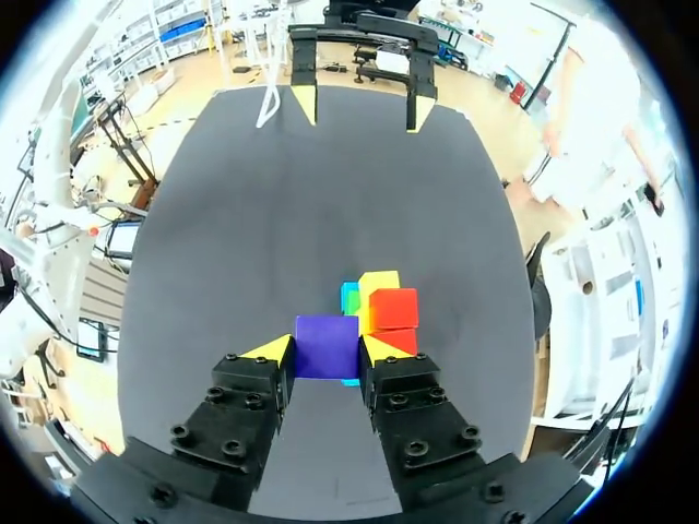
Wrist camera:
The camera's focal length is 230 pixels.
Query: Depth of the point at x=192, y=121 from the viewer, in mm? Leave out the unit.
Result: 1470
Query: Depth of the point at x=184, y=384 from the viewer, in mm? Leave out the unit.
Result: 214
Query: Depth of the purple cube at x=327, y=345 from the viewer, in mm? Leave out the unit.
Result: 93
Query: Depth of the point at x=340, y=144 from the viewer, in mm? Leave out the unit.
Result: 375
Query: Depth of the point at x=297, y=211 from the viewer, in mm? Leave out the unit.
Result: 318
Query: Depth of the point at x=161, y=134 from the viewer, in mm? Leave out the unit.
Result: 1412
